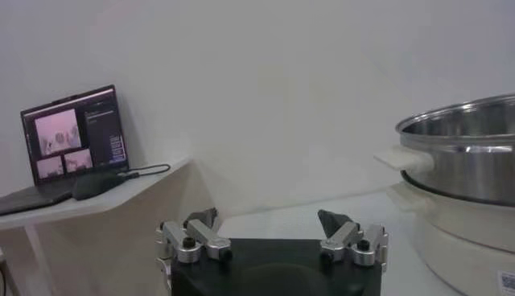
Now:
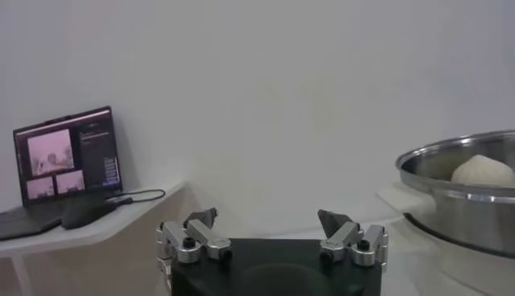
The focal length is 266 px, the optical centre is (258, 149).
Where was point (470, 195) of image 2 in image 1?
[468, 149]
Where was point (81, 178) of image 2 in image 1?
[89, 156]
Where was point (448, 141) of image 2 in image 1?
[449, 108]
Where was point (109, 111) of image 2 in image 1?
[113, 90]
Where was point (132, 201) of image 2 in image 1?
[138, 175]
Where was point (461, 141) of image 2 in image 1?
[462, 107]
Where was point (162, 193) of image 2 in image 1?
[168, 167]
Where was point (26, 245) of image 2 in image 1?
[40, 214]
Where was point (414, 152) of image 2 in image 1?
[414, 118]
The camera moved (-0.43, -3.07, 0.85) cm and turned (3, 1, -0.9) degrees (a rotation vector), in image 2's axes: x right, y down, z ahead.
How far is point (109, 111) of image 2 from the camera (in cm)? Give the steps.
Match in image 1: (113, 90)
Lens distortion: small
Corrected for the turn = (113, 90) rotated by (-3, -1, 0.9) degrees = (109, 102)
Shift in y = 102 − 111 = -9 px, too small to triangulate
Depth ≈ 77.9 cm
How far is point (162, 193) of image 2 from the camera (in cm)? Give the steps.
Match in image 1: (168, 167)
Lens distortion: small
Corrected for the turn = (168, 167) rotated by (-3, -1, 0.9) degrees = (162, 180)
Shift in y = 180 − 193 = -13 px
Pixels from centre = 180 − 149 = 31 px
Depth = (focal length × move down − pixels from centre × move ahead) / shift = (266 × (-3.07) − 31 × 0.85) / (-13) = (-816.62 − 26.35) / (-13) = -842.97 / (-13) = 64.8 cm
